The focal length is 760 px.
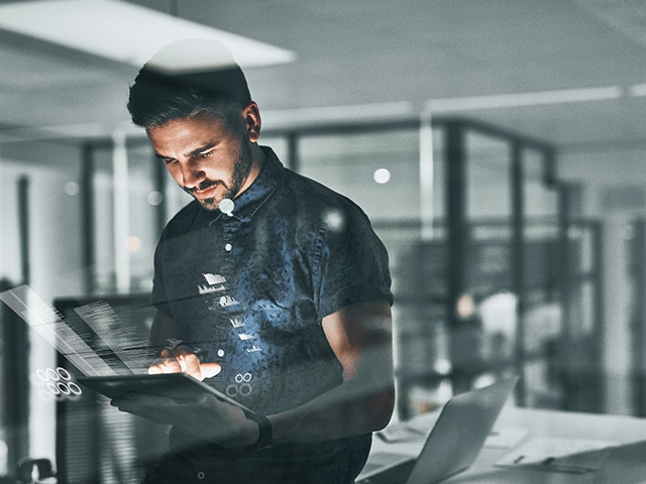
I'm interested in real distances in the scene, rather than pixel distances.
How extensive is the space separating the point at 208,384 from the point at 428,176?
688 mm

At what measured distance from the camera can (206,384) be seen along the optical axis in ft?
5.70

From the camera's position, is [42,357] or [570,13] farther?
[42,357]

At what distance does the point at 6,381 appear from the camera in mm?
2217

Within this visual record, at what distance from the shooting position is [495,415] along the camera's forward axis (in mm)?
1685

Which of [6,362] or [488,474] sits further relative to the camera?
[6,362]

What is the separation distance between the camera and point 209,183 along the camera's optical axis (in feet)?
5.73

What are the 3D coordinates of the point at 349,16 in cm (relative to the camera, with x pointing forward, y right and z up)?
(177, 6, 53)

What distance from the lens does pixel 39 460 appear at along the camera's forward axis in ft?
6.88

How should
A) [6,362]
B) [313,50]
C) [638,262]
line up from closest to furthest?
[638,262] < [313,50] < [6,362]

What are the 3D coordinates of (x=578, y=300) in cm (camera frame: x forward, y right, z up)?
(158, 53, -12)

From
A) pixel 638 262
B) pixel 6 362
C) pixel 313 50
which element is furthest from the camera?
pixel 6 362

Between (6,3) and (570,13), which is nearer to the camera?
(570,13)

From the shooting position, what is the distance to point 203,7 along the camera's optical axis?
188cm

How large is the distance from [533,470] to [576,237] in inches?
20.7

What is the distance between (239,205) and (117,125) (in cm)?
44

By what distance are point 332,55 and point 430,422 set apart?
886 mm

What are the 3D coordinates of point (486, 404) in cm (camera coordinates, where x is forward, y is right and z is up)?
(168, 36, -36)

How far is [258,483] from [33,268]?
906 millimetres

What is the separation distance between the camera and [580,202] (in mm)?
1565

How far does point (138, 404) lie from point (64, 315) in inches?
13.8

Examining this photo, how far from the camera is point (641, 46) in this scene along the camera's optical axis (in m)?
1.53

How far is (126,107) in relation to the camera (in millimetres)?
1925
